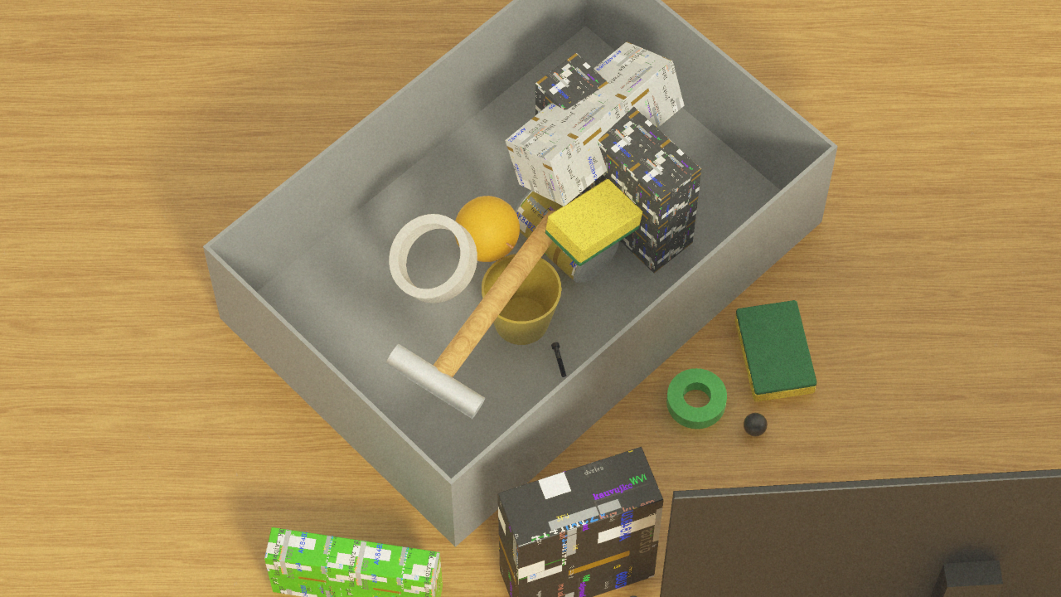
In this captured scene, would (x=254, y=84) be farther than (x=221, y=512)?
Yes

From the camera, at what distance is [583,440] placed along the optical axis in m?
2.77

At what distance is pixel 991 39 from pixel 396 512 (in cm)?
96.4

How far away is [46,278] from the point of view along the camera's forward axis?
112.82 inches

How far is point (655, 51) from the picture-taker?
2935 mm

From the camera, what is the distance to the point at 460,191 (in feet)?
9.58

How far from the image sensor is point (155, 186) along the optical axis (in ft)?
9.60

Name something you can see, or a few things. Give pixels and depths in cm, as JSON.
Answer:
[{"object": "sponge", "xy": [593, 222], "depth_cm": 274.8}]

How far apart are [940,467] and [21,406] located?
1.05 metres

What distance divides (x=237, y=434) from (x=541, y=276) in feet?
1.28

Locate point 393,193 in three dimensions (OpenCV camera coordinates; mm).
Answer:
(-164, -126, 2917)

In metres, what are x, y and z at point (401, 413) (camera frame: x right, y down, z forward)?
(-0.147, 0.131, 2.779)

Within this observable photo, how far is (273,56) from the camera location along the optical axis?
3.01 meters

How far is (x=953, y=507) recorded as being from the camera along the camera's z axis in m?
2.28

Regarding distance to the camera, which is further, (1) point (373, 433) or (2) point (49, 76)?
(2) point (49, 76)

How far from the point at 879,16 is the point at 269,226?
82.9 cm

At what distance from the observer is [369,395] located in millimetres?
2789

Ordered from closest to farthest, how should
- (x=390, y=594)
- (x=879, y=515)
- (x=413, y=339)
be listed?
(x=879, y=515) → (x=390, y=594) → (x=413, y=339)
